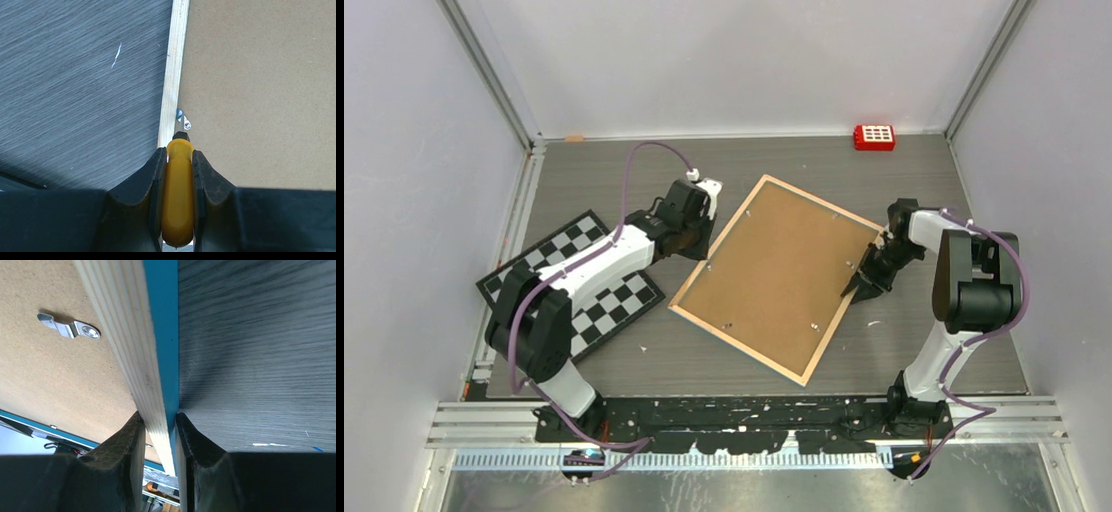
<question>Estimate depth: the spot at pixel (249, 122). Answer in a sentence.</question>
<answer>It's 23.1 centimeters away.</answer>
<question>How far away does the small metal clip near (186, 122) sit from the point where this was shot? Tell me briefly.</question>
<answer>Close to 23.3 centimeters.</answer>
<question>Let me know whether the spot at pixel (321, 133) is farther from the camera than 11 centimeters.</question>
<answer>yes</answer>
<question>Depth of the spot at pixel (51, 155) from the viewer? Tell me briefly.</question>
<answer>Approximately 24.6 centimeters.</answer>
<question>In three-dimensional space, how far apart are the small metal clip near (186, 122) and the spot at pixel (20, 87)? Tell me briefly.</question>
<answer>Straight line: 16.8 centimeters.</answer>
